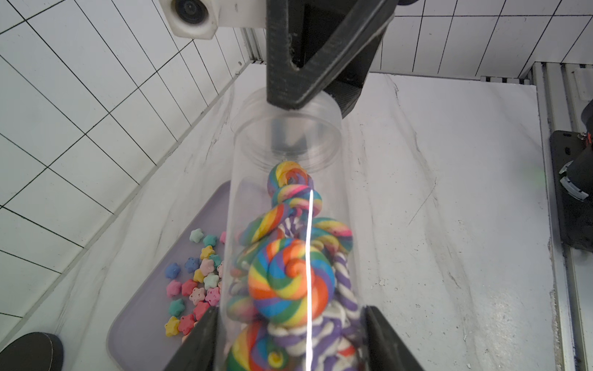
### What's the z-distance of the point at (x=214, y=162) from the camera?
0.52 metres

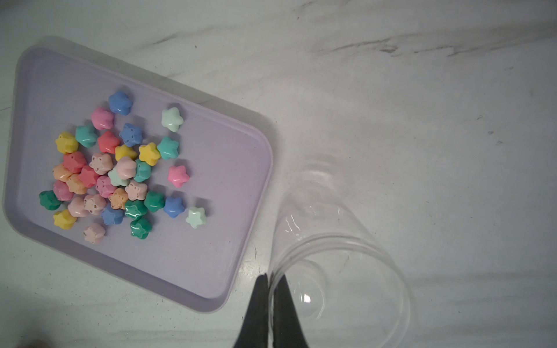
### What's the z-distance of the point at (x=222, y=268) from the camera?
0.24 metres

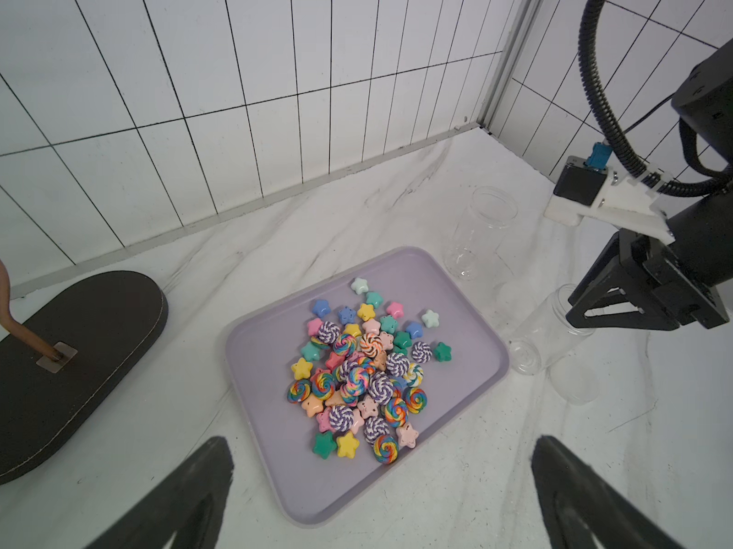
### What's the z-distance of the point at (x=371, y=326) from the camera?
0.38 metres

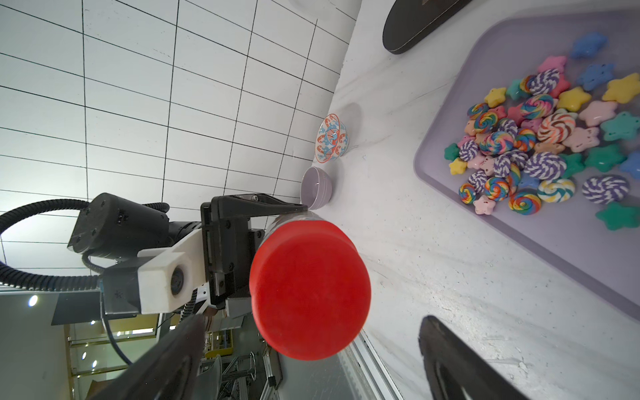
### What's the z-distance of the point at (x=323, y=280) from the camera?
0.11 metres

